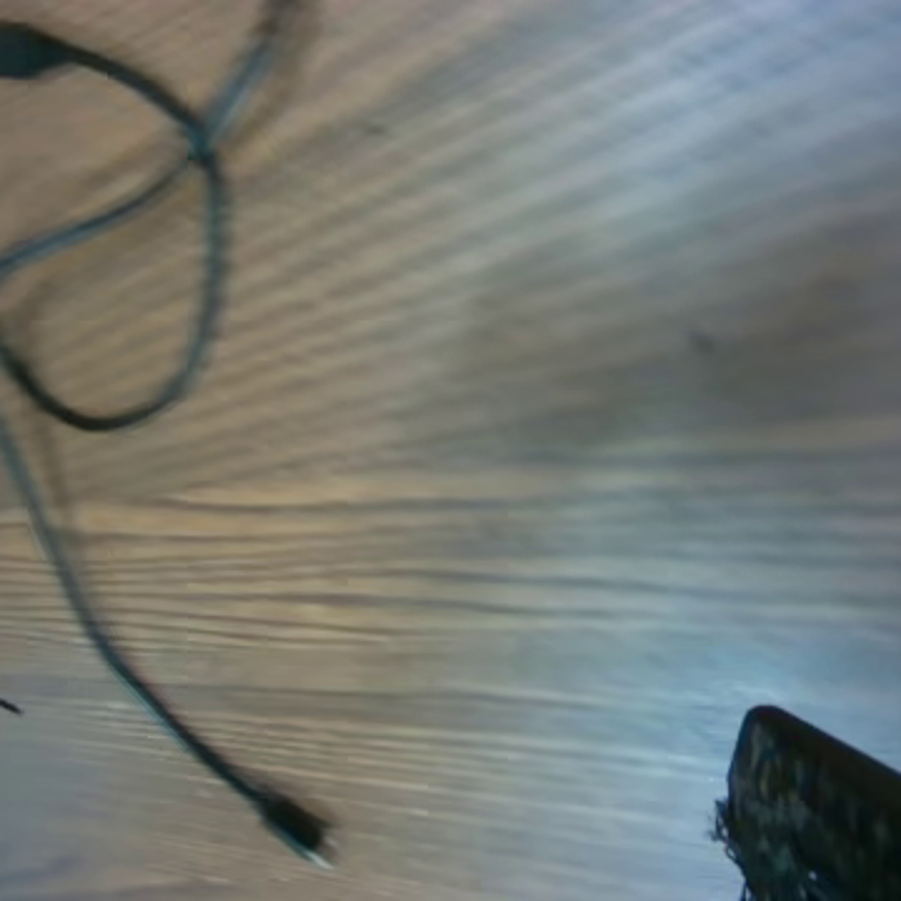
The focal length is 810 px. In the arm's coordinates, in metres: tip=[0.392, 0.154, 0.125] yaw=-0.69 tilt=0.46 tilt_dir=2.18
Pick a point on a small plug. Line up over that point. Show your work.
Small plug: pixel (6, 51)
Going straight down, the gripper lands at: (567, 438)
Offset right in the picture ~ -0.187 m
Offset up in the picture ~ 0.104 m
Picture right, in the arm's axes = (cos(yaw), sin(yaw)) = (cos(-0.69), sin(-0.69)) = (0.771, -0.637)
Picture up, in the arm's axes = (-sin(yaw), cos(yaw)) = (0.637, 0.771)
Move = offset right * picture right + offset up * picture up = -0.187 * (0.771, -0.637) + 0.104 * (0.637, 0.771) = (-0.078, 0.199) m
Target = tip + move = (0.392, 0.154) + (-0.078, 0.199) = (0.314, 0.353) m
Distance to move = sqrt((-0.078)**2 + 0.199**2) = 0.214 m
Lined up already (within 0.02 m)? 0.214 >= 0.02, so no
